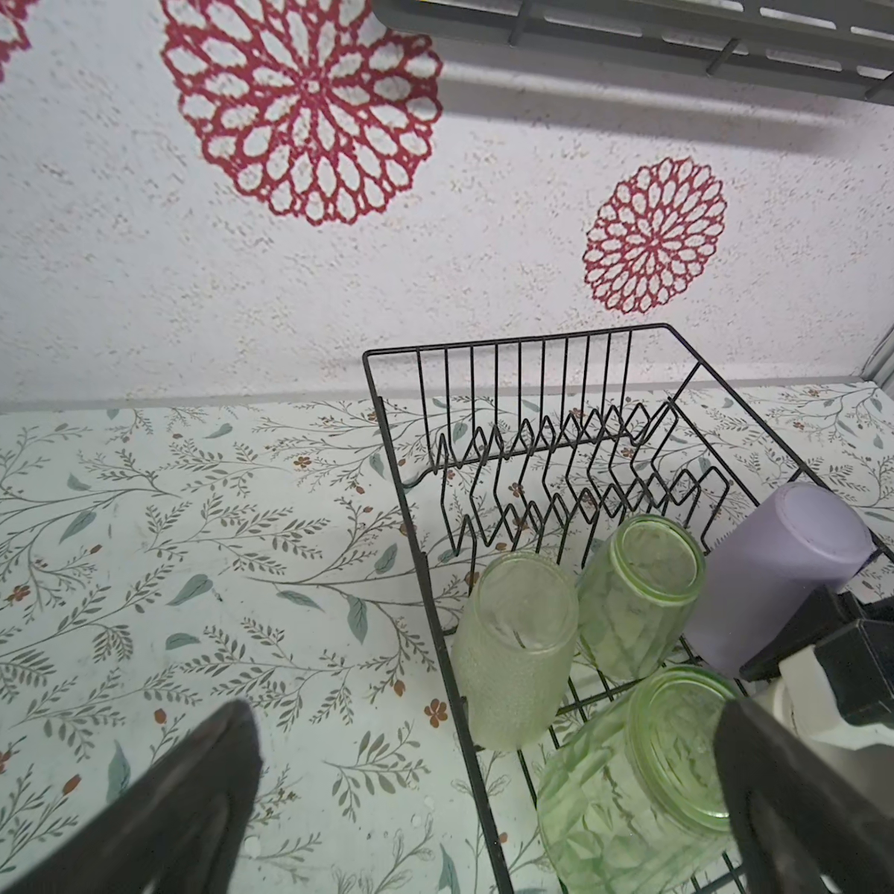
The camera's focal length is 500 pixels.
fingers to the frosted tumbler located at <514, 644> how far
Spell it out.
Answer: Seventeen centimetres
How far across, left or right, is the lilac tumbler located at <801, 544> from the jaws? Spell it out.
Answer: Nineteen centimetres to the right
